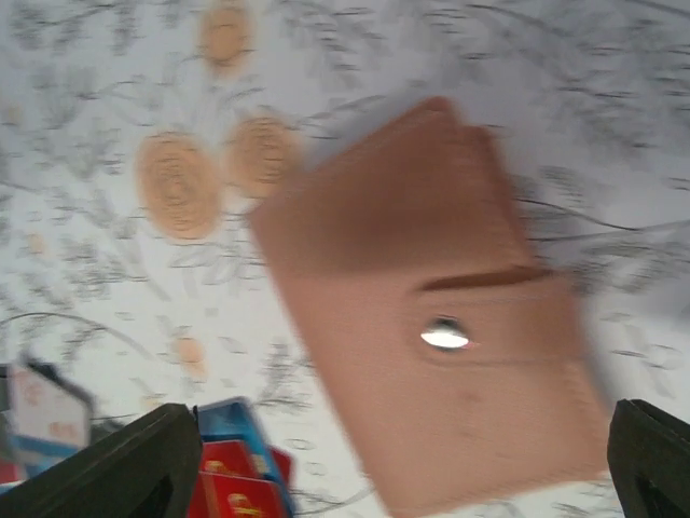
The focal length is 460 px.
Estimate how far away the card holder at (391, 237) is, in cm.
13.2
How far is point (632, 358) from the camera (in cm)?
12.2
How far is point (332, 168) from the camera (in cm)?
13.4
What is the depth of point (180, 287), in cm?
17.8
